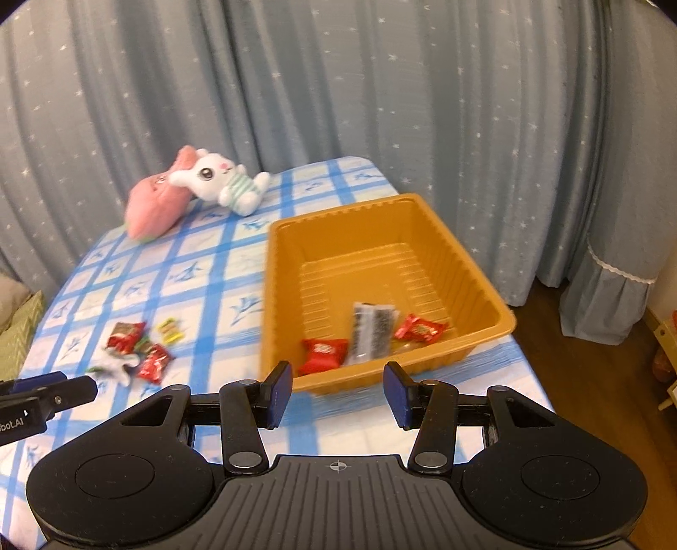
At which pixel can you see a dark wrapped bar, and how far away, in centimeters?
[372,328], 31.2 centimeters

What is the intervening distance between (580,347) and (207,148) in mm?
1523

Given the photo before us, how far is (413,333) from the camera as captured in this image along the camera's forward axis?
0.308m

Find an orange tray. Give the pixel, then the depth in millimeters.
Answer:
(279, 275), 355 millimeters

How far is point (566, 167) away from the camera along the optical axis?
0.898m

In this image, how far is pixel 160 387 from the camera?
0.325 m

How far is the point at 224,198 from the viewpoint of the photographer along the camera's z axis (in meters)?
0.561

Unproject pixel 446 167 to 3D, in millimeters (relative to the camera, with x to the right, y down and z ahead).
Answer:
(345, -399, 906)

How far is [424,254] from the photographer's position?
15.53 inches

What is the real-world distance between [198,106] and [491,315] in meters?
0.761

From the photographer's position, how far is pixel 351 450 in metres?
0.245

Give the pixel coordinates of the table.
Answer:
[504,380]

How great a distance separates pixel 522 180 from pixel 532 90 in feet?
1.051

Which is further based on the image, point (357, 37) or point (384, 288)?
point (357, 37)

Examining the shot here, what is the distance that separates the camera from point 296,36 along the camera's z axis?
0.600 meters

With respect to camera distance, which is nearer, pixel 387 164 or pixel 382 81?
pixel 382 81

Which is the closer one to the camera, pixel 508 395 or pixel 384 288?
pixel 508 395

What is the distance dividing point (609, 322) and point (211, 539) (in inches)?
57.32

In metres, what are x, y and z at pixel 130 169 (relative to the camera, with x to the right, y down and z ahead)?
(-0.596, -0.356, 0.722)

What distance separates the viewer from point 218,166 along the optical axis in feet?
1.802
